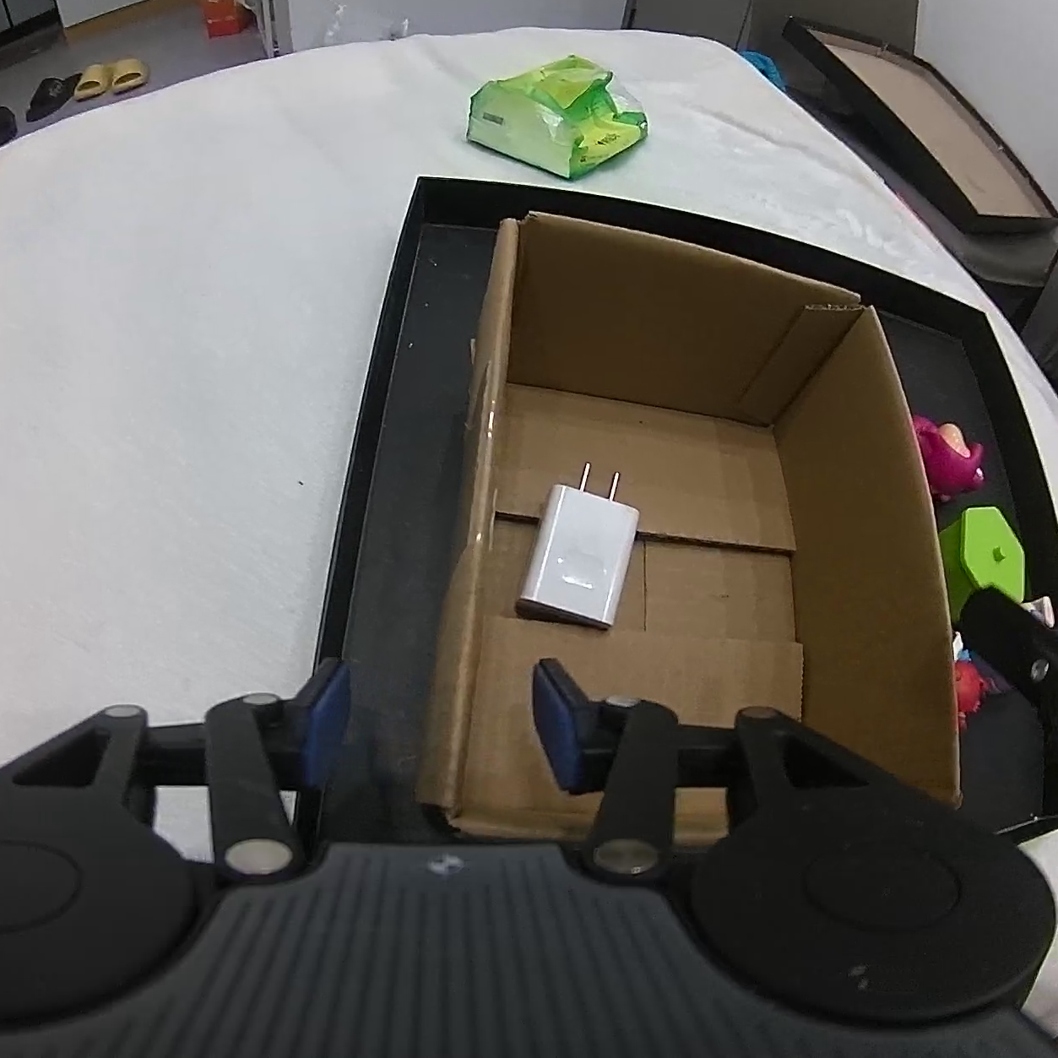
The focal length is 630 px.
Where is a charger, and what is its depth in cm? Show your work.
Pixel: (582, 556)
Opposite edges: (563, 621), (597, 495)
Span in pixels = √((597 − 563)² + (621 − 495)²) = 131 px
Physical span ≈ 4.7 cm
Distance from the camera = focal length × physical span / span in pixels = 630 × 4.7 / 131 = 22.6 cm
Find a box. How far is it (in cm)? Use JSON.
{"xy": [687, 501], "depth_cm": 24.6}
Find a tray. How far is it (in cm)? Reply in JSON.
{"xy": [366, 484], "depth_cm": 24.6}
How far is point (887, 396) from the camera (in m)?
0.180
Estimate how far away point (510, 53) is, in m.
0.464
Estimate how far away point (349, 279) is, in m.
0.316
